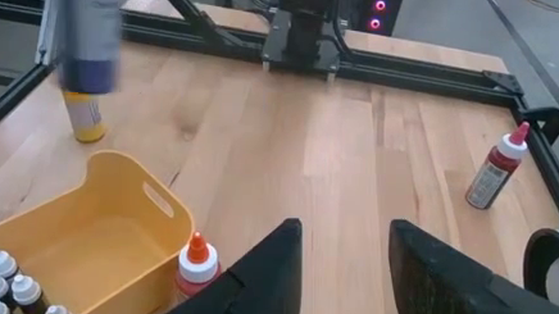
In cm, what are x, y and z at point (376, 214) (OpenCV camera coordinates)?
(11.2, 6.7, 47.3)

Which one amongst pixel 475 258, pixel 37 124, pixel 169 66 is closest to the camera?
pixel 475 258

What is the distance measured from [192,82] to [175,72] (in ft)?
0.128

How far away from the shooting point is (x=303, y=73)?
0.695 m

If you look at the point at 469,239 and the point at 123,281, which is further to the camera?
the point at 469,239

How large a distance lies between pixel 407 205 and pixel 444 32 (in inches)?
117.00

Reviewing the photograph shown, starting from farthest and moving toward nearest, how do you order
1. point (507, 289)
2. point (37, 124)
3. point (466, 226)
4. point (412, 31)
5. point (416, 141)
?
point (412, 31), point (416, 141), point (37, 124), point (466, 226), point (507, 289)

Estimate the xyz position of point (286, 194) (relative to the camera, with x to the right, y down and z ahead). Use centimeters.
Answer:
(0.9, 4.3, 48.3)

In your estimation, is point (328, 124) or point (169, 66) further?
point (169, 66)

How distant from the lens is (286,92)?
648mm

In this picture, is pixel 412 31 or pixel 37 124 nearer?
pixel 37 124

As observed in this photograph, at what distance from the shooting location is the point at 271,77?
26.61 inches

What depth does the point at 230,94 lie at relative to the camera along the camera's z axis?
62.8 centimetres

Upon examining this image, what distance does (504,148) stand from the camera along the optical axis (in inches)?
17.86

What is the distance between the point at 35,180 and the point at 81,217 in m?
0.097

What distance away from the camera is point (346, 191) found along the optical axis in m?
0.497

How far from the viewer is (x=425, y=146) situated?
0.581 m

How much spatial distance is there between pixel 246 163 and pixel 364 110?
0.220 m

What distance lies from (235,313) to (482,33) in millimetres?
3589

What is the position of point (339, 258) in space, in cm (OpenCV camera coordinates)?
(6.2, 10.4, 42.1)

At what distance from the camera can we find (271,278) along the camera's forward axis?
7.1 centimetres

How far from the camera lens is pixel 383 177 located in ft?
1.722

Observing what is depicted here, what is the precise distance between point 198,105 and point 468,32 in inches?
122.16
